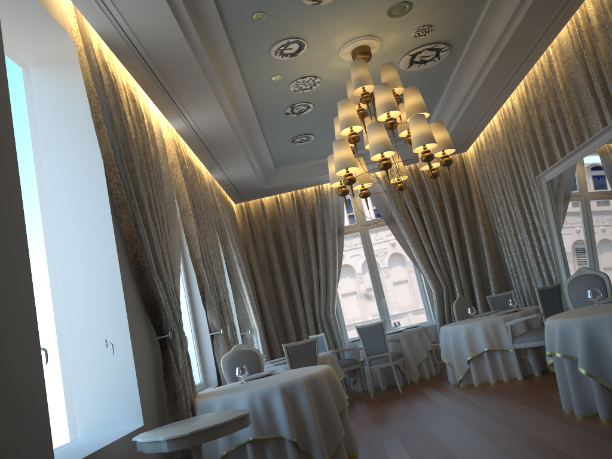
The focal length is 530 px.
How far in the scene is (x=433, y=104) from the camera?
342 inches

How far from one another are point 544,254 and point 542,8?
4.25m

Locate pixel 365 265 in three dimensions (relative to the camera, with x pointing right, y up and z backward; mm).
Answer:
(1977, -1182, -17616)

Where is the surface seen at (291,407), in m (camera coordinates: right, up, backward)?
(-0.12, -1.53, -4.57)

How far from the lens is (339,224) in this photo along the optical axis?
1106 cm

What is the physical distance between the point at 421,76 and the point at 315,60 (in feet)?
6.17

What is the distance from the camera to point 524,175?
873 centimetres

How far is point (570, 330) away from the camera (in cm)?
454

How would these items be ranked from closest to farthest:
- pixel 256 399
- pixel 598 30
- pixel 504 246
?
pixel 256 399 → pixel 598 30 → pixel 504 246

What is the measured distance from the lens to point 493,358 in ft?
23.3

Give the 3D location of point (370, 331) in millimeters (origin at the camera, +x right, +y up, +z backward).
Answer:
(1005, -1589, -8218)

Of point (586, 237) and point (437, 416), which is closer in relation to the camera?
point (437, 416)

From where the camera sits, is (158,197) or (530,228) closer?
(158,197)

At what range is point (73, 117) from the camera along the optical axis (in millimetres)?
4717

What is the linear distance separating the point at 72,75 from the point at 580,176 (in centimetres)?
583

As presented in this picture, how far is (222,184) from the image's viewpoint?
9.55 meters

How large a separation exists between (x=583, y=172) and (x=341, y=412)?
4167 millimetres

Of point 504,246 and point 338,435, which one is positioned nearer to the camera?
point 338,435

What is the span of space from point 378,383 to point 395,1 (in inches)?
238

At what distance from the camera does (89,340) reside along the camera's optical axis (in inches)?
172

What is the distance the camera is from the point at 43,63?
4826 mm

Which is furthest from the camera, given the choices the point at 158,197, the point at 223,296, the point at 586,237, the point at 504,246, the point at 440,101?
the point at 504,246

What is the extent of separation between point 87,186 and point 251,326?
5.48m
